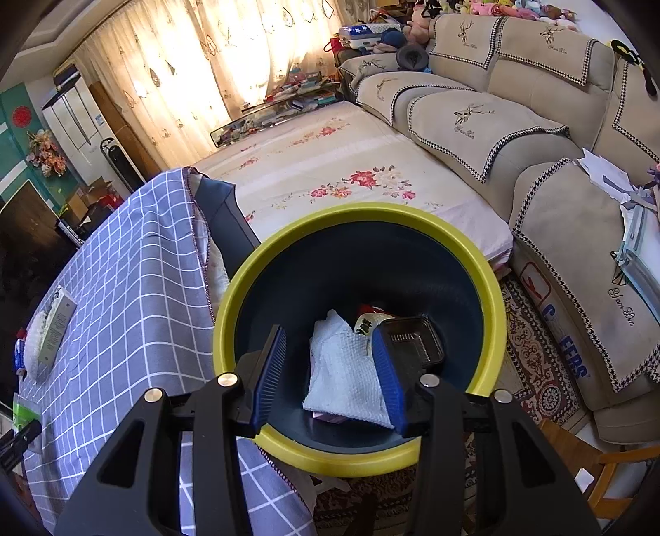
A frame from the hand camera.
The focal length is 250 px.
If you stretched a string from the black plastic tray at 416,342 straight to the white paper towel at 342,370, how long would it be in cm? Answer in JSON.
=> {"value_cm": 10.2}
is the flowered mattress at 351,172 more distant from the lens than the patterned rug at 531,351
Answer in JSON.
=> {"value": true}
The black plastic tray at 416,342 is less than 70 cm from camera, true? Answer in JSON.
=> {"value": true}
